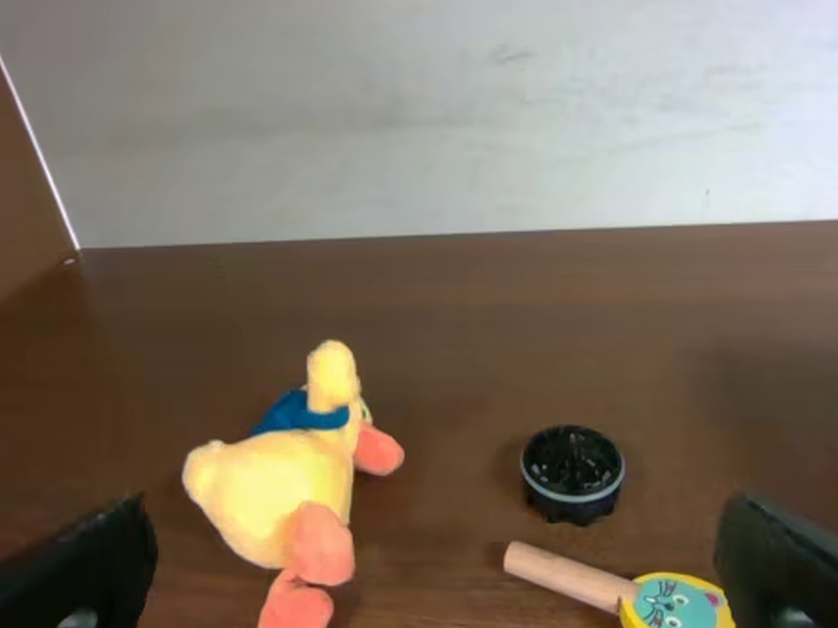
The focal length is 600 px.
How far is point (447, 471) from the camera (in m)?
0.342
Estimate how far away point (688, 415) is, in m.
0.358
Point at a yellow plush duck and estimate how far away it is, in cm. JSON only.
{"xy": [267, 485], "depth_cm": 26.6}
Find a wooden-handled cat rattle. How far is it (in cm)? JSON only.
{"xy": [668, 606], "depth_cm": 23.8}
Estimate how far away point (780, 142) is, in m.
0.543
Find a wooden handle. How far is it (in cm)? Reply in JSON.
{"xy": [577, 581], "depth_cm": 25.8}
